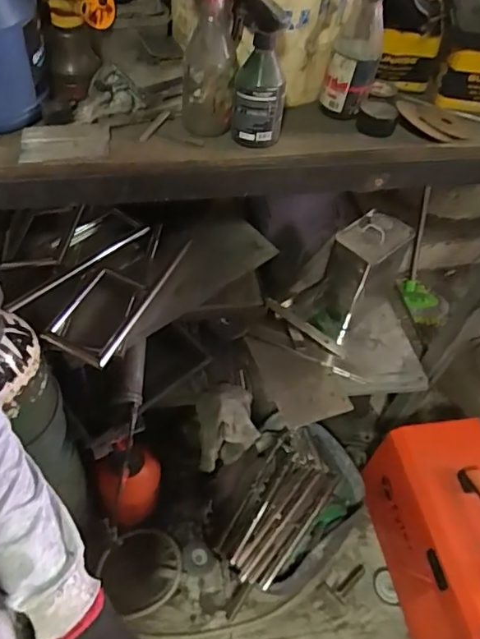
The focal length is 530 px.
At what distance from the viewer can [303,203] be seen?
1.185 meters

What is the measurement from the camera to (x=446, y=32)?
2.250 feet

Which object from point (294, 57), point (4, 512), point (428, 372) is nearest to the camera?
point (4, 512)

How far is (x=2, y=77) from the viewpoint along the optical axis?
0.565 meters

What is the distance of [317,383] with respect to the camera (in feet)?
3.972

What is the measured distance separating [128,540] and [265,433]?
16.60 inches

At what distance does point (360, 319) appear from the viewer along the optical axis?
135.3 cm

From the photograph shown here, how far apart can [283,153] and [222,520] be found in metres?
0.882

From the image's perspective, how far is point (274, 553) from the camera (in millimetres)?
1209

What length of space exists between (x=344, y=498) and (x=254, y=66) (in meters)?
1.051

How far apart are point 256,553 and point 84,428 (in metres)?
0.460

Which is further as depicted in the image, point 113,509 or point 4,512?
point 113,509

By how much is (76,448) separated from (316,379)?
533 mm

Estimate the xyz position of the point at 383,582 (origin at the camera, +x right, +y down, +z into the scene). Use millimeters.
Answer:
(324, 601, 1410)

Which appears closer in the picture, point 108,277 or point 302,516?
point 108,277

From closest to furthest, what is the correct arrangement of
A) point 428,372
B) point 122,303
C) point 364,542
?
point 122,303 < point 428,372 < point 364,542

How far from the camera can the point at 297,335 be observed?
50.06 inches

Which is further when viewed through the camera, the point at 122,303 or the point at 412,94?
the point at 122,303

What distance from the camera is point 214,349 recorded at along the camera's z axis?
3.997 ft

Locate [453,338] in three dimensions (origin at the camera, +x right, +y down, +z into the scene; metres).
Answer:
(0.434, 0.029, 1.175)

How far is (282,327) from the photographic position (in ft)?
4.166

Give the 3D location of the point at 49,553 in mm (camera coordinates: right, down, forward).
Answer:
(-147, 175, 422)

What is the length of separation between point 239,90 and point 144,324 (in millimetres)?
416
